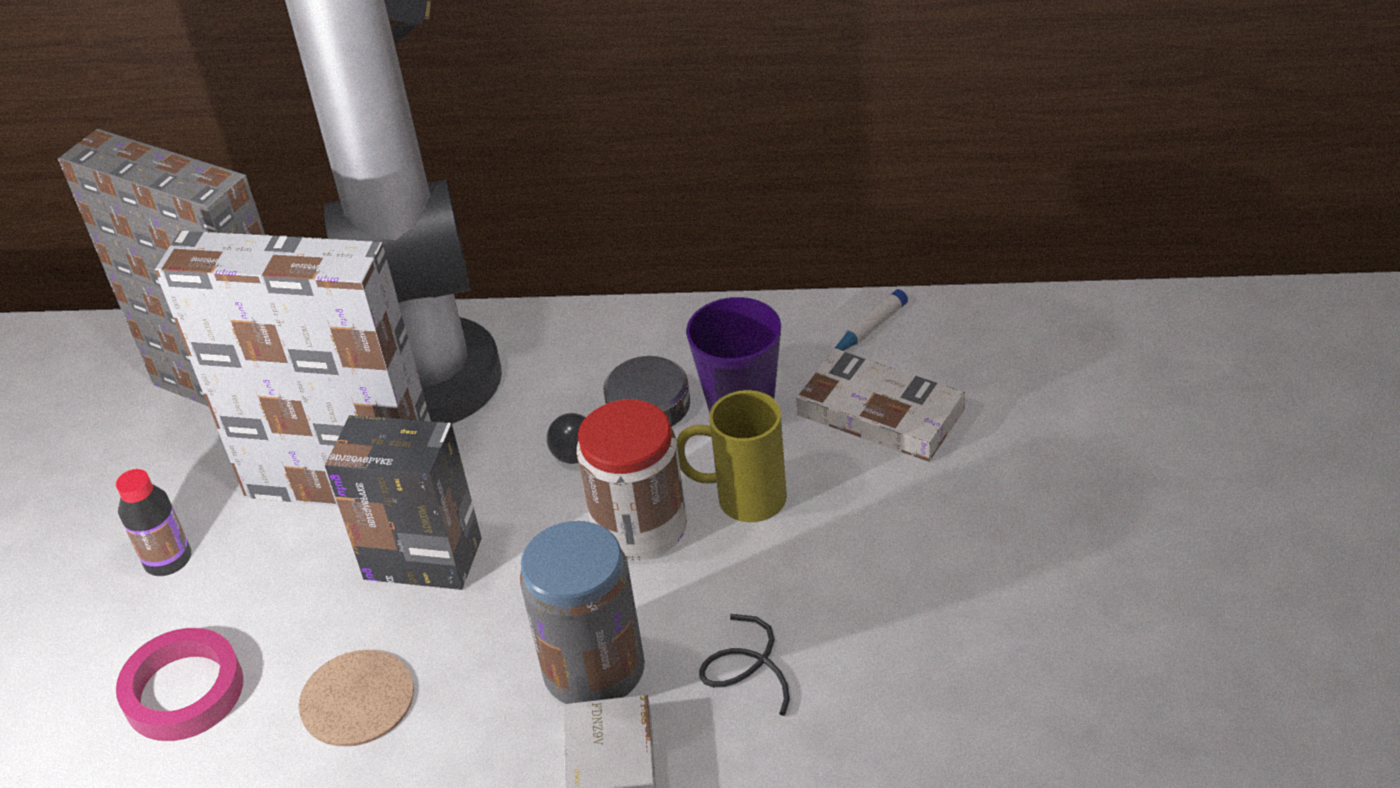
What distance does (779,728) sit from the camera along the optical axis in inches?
56.64

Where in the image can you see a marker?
[873,320]

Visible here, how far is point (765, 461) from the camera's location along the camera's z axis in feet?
5.107

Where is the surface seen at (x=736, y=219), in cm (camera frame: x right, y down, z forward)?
(4.5, -21.4, 210.6)

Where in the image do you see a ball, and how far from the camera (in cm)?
(564, 437), 164.9 cm

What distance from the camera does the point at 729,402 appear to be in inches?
62.22

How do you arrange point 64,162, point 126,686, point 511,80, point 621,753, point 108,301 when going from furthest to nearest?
point 108,301
point 511,80
point 64,162
point 126,686
point 621,753

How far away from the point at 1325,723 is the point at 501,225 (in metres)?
1.157

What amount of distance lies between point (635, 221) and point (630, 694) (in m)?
0.795

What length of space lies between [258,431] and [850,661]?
592 millimetres

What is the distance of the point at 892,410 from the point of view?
166.2 cm

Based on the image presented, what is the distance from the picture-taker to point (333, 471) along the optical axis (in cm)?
149.3

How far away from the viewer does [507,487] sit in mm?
1667

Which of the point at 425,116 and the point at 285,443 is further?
the point at 425,116

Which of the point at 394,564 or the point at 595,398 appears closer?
the point at 394,564

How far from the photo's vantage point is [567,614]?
1.377 meters

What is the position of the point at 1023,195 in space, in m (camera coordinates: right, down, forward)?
(0.387, -0.238, 2.057)

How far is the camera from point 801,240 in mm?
2123

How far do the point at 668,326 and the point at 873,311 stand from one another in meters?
0.217
